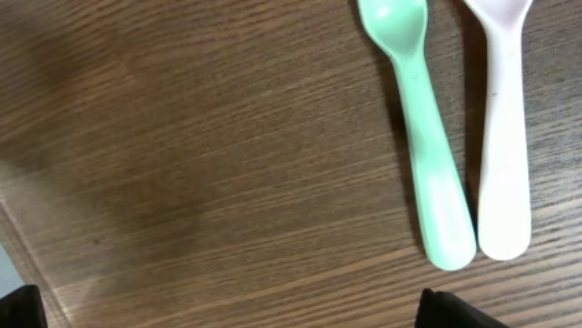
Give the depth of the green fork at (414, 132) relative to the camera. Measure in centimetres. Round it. 19 centimetres.
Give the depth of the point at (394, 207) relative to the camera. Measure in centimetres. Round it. 21 centimetres.
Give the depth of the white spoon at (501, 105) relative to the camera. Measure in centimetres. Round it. 19 centimetres.
